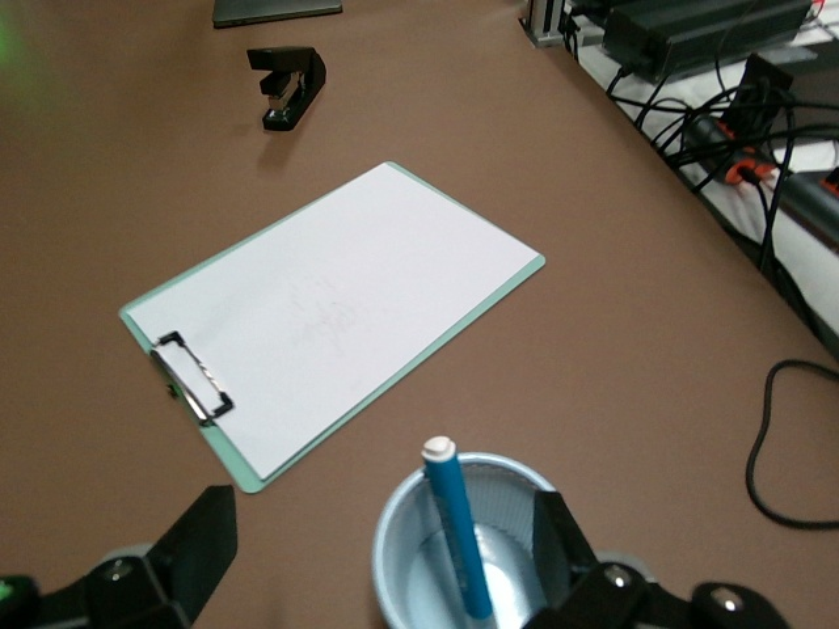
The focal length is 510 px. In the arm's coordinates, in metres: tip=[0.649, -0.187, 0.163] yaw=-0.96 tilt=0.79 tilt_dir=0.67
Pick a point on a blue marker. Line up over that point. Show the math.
Blue marker: at (458, 545)
Where the gripper would land: (420, 589)
Gap right in the image ≈ 0.022 m
Gap up in the image ≈ 0.008 m
Image right, in the arm's axes = (cos(yaw), sin(yaw)) = (cos(-0.96), sin(-0.96)) = (0.574, -0.819)
Image up, in the arm's axes = (-sin(yaw), cos(yaw)) = (0.819, 0.574)
Move = gap right × image right + gap up × image up = 0.022 × (0.574, -0.819) + 0.008 × (0.819, 0.574) = (0.019, -0.013) m
New position = tip + move = (0.649, -0.187) + (0.019, -0.013) = (0.668, -0.200) m
Distance to move = √(0.019² + (-0.013)²) = 0.023 m
Already lined up (within 0.02 m)? 0.023 ≥ 0.02, so no
